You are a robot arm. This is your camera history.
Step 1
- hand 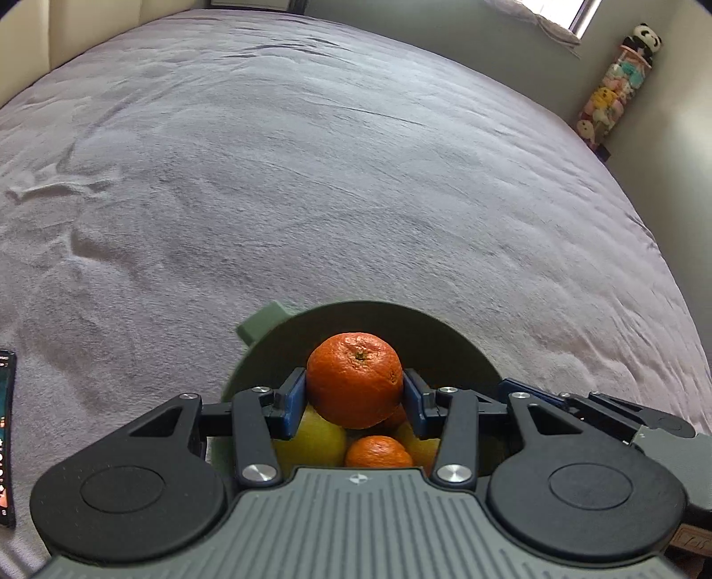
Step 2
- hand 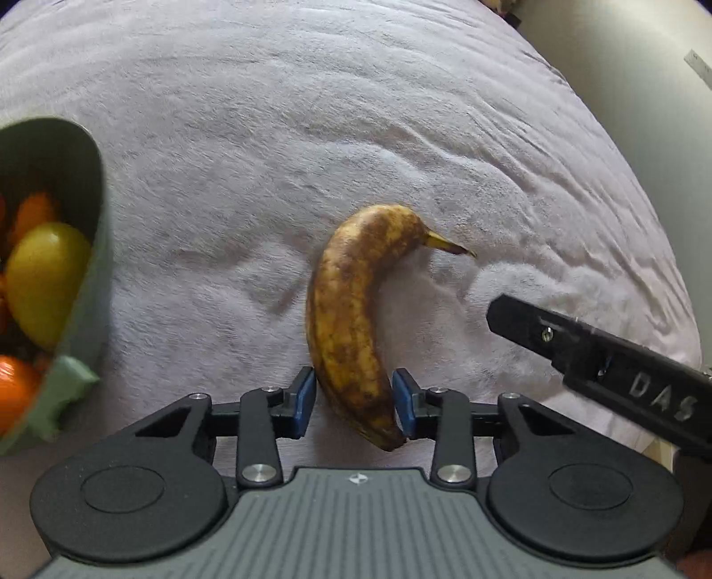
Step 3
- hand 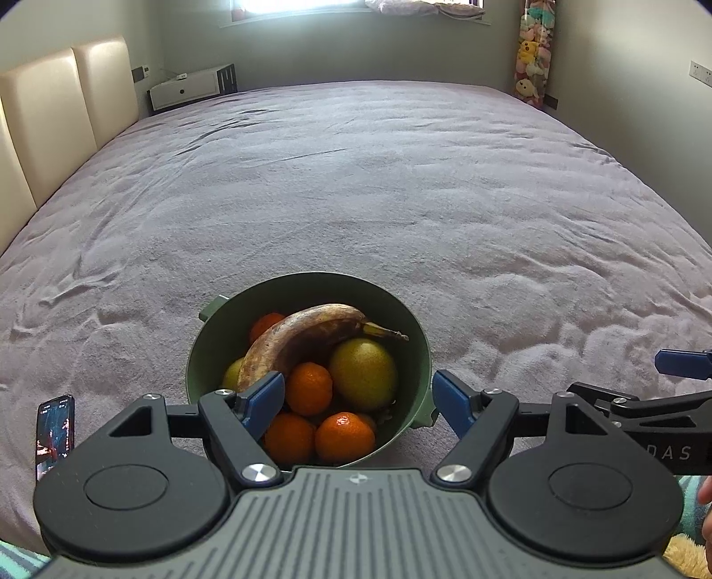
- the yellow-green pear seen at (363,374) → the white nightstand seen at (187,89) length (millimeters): 2053
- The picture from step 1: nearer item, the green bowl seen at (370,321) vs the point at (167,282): green bowl seen at (370,321)
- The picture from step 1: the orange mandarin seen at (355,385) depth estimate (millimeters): 128
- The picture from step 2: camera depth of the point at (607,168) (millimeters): 471
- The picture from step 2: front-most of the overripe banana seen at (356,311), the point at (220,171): overripe banana seen at (356,311)
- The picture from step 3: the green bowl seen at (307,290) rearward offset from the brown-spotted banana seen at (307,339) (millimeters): 55
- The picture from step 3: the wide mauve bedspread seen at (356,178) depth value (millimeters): 605
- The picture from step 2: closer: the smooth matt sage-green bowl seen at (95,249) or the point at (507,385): smooth matt sage-green bowl seen at (95,249)
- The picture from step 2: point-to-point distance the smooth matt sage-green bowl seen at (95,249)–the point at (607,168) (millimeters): 731
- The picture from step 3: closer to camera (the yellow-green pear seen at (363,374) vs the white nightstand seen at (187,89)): yellow-green pear
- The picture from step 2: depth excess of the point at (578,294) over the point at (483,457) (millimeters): 91
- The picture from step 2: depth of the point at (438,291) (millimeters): 223
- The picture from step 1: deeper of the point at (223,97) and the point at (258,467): point at (223,97)
